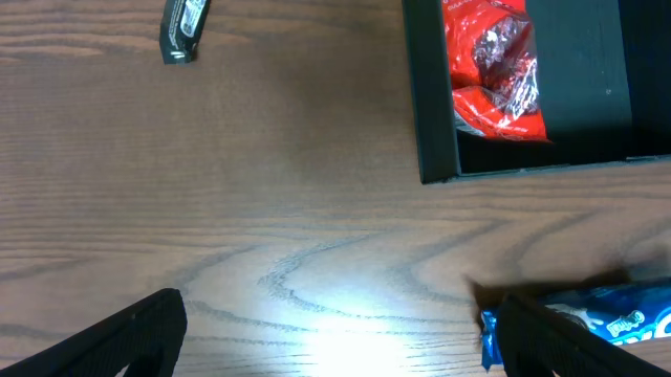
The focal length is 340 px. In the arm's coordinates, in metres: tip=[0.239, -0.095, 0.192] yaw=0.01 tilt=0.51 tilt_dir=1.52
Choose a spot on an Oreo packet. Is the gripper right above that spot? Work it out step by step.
Oreo packet: pixel (621, 312)
Spot straight below the gripper: (328, 240)
Offset right in the image ≈ 0.227 m
Offset up in the image ≈ -0.049 m
Image right, in the arm's axes = (cos(yaw), sin(yaw)) = (cos(0.01), sin(0.01)) = (1.000, 0.010)
Image up, in the arm's axes = (-sin(yaw), cos(yaw)) = (-0.010, 1.000)
Move = offset right · image right + offset up · image up = 0.227 · (1.000, 0.010) + (-0.049) · (-0.010, 1.000) = (0.227, -0.047) m
New position = tip + move = (0.239, -0.095) + (0.227, -0.047) = (0.466, -0.142) m
Distance to move = √(0.227² + (-0.047)²) = 0.232 m
Lined up (within 0.02 m)? 0.232 ≥ 0.02, so no
